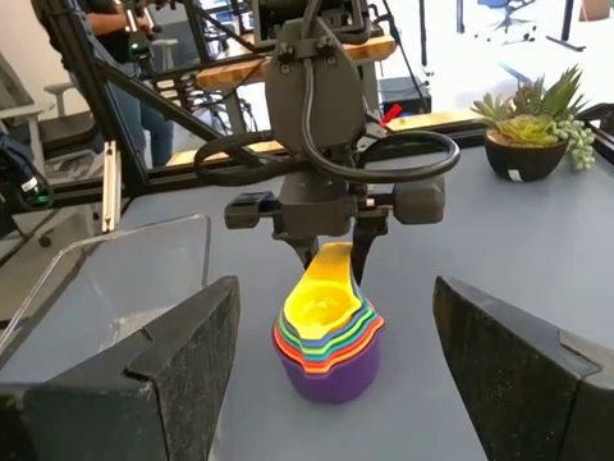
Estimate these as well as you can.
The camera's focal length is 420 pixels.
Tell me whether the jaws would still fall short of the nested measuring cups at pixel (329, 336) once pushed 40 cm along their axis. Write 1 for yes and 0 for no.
0
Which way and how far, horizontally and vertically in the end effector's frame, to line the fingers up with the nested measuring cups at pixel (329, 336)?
right 0.6 cm, down 12.0 cm
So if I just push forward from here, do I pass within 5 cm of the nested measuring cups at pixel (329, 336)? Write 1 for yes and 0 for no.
0
